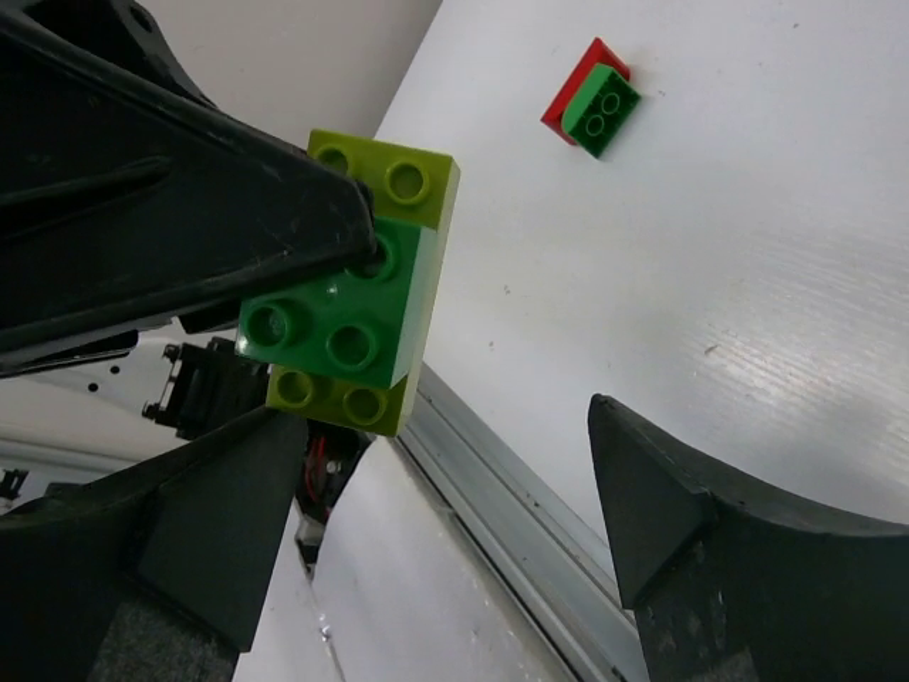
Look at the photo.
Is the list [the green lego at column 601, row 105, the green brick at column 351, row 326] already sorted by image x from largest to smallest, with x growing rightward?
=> yes
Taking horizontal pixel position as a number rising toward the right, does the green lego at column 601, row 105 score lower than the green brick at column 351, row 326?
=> no
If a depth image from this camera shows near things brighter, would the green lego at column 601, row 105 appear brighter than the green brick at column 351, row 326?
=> no
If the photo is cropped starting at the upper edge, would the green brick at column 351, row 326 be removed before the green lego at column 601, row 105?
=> no
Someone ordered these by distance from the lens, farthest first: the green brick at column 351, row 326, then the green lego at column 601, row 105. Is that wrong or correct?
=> wrong
